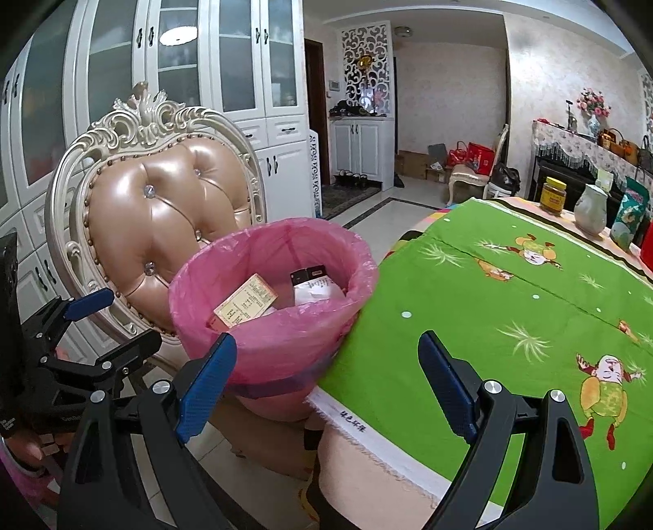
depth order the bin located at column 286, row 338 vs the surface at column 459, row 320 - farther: The surface at column 459, row 320
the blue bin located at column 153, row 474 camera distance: No blue bin visible
